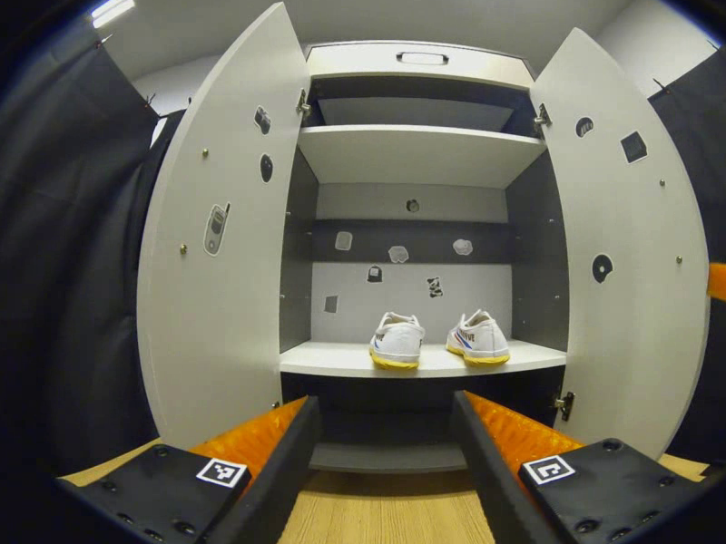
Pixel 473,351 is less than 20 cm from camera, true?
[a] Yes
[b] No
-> b
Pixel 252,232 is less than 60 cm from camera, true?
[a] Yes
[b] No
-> a
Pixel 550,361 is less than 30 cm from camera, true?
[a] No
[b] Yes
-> a
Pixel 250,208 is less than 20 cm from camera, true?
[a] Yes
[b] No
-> b
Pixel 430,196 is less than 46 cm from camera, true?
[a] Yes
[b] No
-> b
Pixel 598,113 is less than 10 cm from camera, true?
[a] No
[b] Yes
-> a
